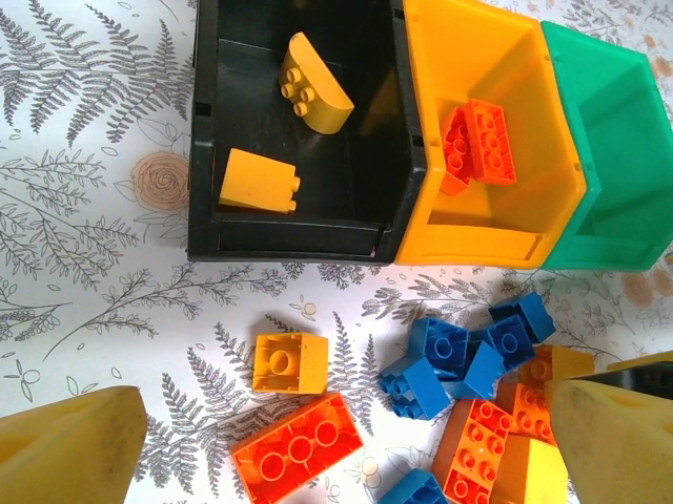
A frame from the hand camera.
From the lens, the red-orange flat brick near [298, 454] is about 21 cm away.
The estimated depth of the black bin near [210, 126] from the camera is 18 cm.
The curved yellow brick near [312, 84] is more remote from the camera than the yellow block near [257, 181] by 4 cm.
Between the green bin near [620, 158] and the spot at pixel [286, 235], the one lying at greater depth is the green bin near [620, 158].
Measured in 3D, the distance from the green bin near [620, 158] to the orange bin near [547, 126] is 12 cm.
The orange bin near [547, 126] lies at roughly 28 cm from the camera.
The curved yellow brick near [312, 84] and the yellow block near [257, 181] sit about 8 cm from each other.
